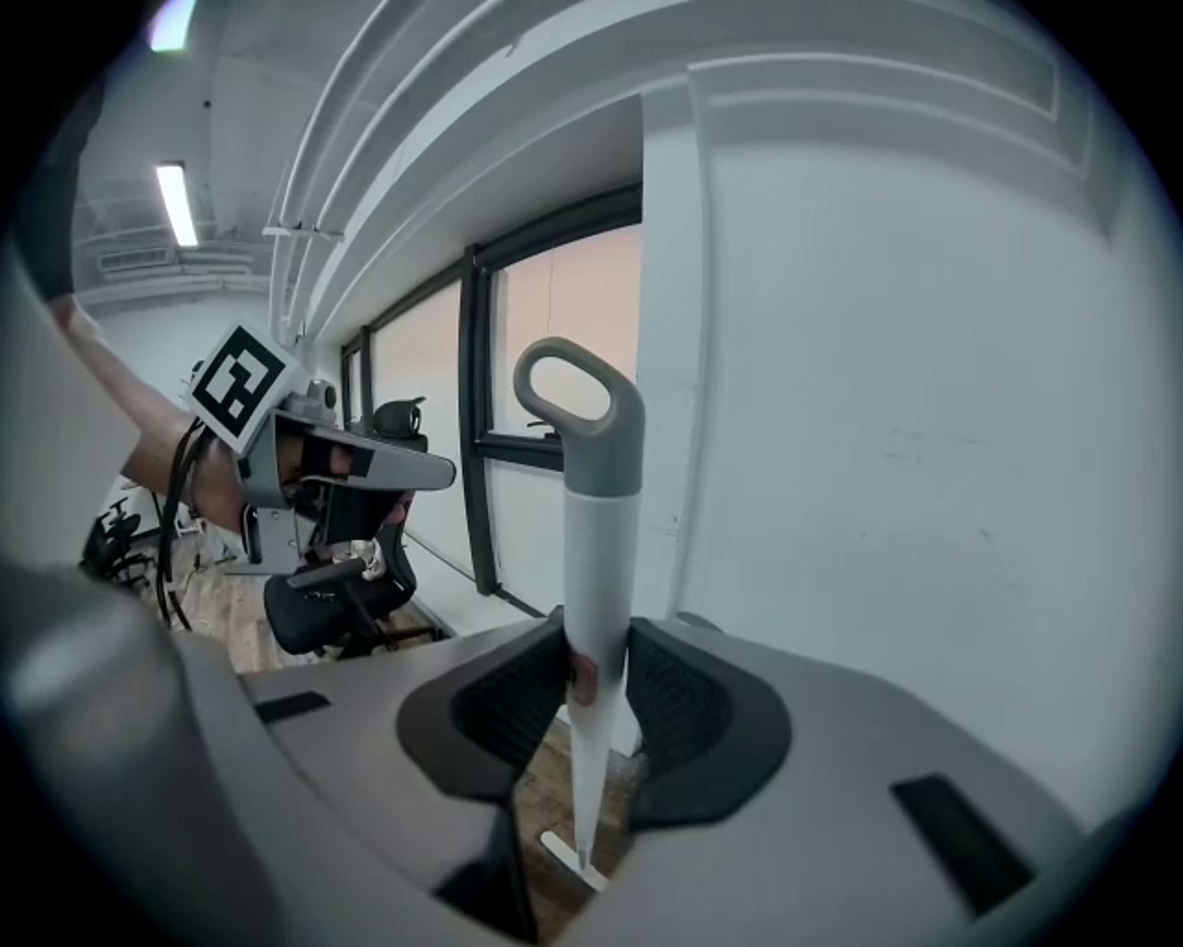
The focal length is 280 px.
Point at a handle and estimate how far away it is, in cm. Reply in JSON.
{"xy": [601, 452], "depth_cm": 7.9}
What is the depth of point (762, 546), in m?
0.440
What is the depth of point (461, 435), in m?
1.196
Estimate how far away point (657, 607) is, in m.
0.525
